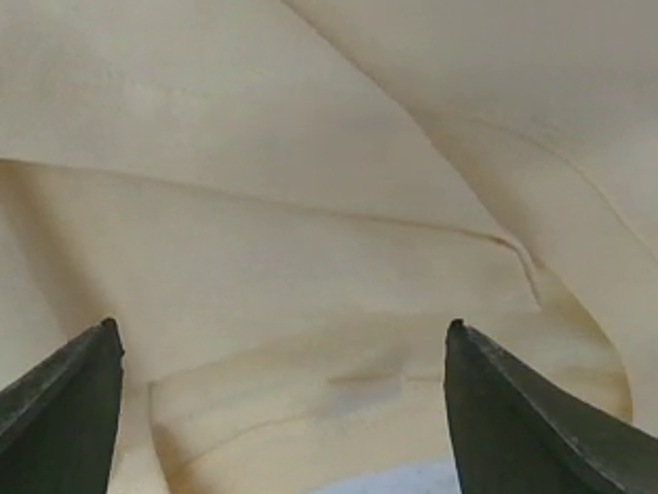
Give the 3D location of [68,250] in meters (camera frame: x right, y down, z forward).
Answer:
(-0.069, 0.001, 0.216)

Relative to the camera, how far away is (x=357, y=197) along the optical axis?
0.220 m

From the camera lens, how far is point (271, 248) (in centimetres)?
22.5

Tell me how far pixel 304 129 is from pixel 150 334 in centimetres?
7.8

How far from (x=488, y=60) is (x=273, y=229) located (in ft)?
0.231

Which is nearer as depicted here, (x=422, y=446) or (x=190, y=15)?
(x=190, y=15)

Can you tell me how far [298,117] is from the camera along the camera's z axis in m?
0.203

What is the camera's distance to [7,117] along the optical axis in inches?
7.54

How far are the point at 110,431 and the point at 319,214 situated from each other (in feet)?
0.319

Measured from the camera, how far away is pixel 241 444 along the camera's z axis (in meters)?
0.269

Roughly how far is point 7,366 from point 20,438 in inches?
5.87

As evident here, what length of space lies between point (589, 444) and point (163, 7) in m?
0.134

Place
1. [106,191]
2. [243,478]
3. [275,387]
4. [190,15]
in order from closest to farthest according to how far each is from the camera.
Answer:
1. [190,15]
2. [106,191]
3. [275,387]
4. [243,478]

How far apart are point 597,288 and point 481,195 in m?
0.054

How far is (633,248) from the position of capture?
24.4 centimetres

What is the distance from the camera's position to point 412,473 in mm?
291

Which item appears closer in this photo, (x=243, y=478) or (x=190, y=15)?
(x=190, y=15)

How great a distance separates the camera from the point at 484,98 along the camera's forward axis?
8.19 inches

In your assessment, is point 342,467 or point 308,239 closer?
point 308,239

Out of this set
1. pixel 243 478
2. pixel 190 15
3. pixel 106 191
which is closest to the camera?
pixel 190 15

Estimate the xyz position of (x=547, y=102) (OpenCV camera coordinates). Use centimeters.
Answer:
(5.5, -3.7, 21.1)

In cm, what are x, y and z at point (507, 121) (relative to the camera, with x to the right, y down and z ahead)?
(4.6, -3.2, 21.3)

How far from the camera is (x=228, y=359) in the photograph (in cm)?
24.7
